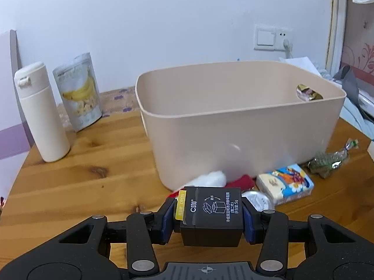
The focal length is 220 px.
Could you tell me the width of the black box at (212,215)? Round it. 4 cm
